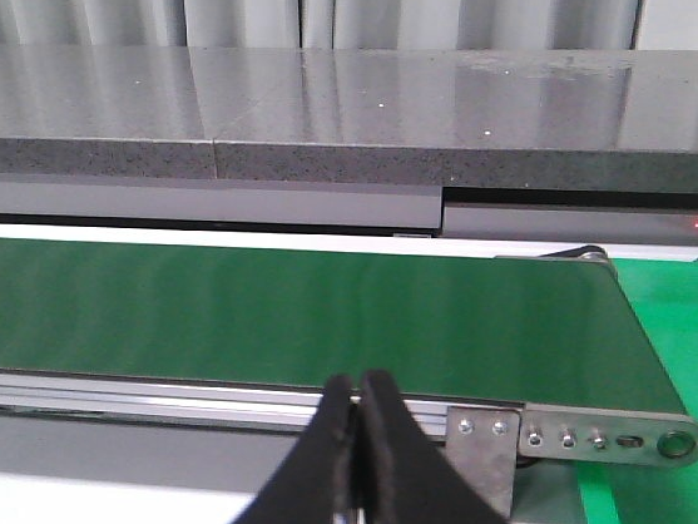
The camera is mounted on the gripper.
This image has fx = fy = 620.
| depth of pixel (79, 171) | 0.617 m |
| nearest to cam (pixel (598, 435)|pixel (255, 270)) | pixel (598, 435) |
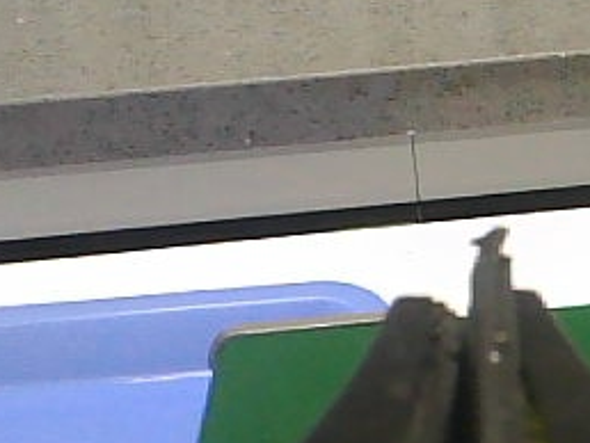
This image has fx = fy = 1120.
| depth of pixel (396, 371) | 0.100 m |
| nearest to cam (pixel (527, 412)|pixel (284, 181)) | pixel (527, 412) |
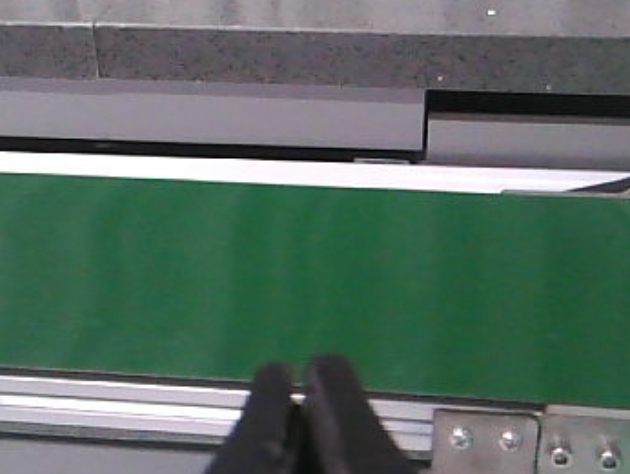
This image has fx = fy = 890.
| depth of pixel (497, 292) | 0.353 m |
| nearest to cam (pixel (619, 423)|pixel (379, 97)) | pixel (619, 423) |
